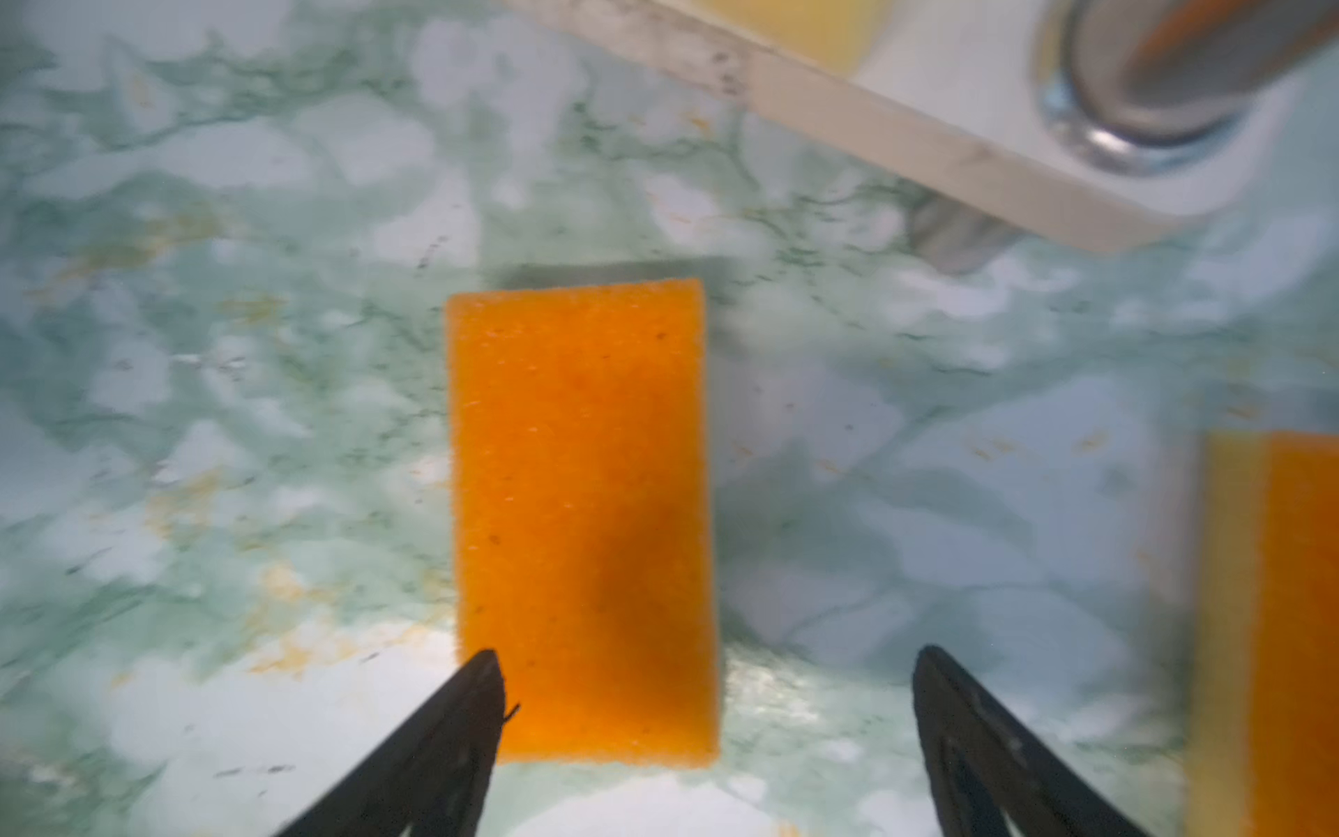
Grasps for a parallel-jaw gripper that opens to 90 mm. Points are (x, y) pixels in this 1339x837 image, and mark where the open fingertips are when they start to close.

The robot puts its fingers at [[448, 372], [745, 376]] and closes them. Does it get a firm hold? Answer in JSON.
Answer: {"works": true}

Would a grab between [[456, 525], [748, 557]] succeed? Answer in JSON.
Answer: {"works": true}

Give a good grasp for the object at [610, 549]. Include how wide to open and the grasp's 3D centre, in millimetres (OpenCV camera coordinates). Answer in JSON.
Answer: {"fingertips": [[451, 517], [752, 508]], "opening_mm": 90, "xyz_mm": [-32, 29, 135]}

